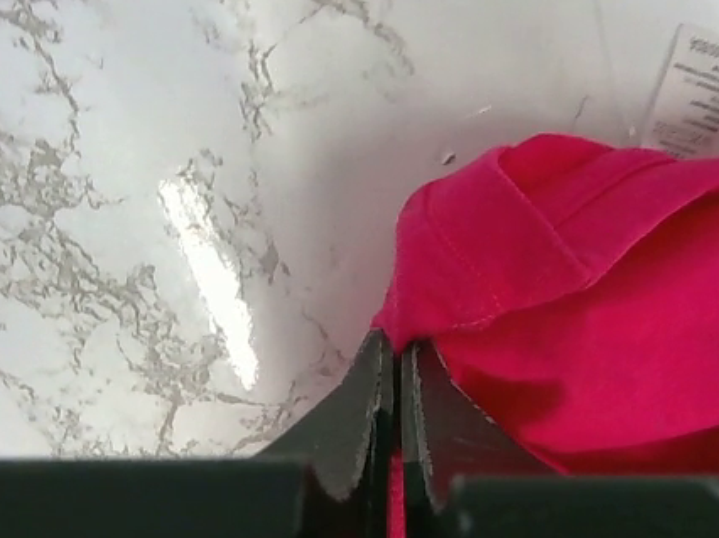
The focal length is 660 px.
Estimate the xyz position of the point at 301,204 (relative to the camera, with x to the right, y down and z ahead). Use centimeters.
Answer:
(-1.6, -1.8, 19.1)

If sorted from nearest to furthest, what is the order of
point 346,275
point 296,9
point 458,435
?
point 458,435
point 296,9
point 346,275

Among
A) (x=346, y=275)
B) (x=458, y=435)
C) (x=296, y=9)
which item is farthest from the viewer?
(x=346, y=275)

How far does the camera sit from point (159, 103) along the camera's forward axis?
0.181 metres

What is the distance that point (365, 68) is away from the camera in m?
0.181

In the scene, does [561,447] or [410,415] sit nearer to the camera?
[410,415]

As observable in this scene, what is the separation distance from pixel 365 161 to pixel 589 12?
0.076 m

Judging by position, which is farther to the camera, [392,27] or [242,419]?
[242,419]

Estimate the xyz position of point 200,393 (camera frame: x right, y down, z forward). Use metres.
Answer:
(-0.049, 0.038, 0.207)

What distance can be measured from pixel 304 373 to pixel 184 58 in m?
0.097

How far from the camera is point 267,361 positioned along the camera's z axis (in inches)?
8.07

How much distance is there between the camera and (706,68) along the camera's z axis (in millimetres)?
187

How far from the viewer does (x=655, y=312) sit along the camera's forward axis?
0.587 ft

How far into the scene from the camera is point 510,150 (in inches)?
6.79

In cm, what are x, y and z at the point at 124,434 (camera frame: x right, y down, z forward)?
(-7.2, 5.1, 20.9)

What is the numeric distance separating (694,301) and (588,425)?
4.6cm

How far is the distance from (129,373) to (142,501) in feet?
0.592

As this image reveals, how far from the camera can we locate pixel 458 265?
0.149 meters

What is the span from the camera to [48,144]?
0.598 ft

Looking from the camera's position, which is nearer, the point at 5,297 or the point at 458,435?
the point at 458,435

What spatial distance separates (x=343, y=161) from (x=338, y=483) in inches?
5.15

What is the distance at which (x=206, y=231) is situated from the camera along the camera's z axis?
19.2cm

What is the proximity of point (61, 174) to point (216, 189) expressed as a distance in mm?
41
